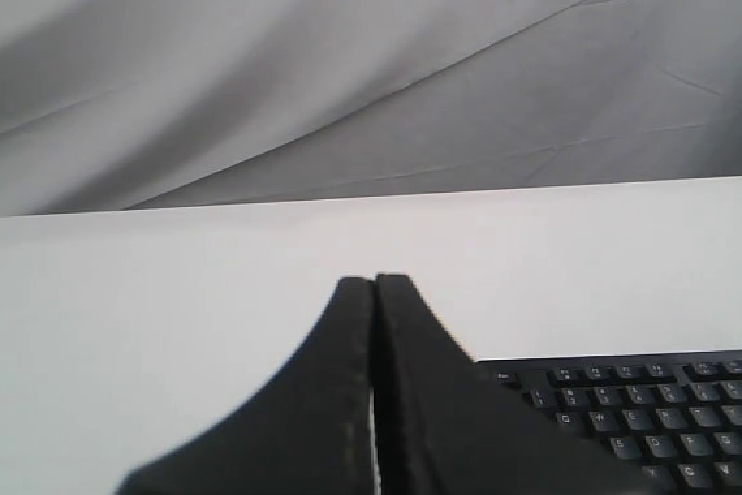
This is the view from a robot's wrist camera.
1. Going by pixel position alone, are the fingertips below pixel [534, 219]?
Yes.
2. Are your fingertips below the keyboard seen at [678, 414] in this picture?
No.
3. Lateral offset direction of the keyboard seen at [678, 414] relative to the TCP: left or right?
With the gripper as reference, the keyboard seen at [678, 414] sits to the right.
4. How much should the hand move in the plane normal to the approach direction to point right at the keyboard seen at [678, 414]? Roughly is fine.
The sideways and vertical offset from the gripper's axis to the keyboard seen at [678, 414] is 12 cm to the right and 11 cm down.
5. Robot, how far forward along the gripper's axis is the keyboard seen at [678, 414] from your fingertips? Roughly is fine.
Along the tool axis, the keyboard seen at [678, 414] sits beyond the tool tip by 11 cm.
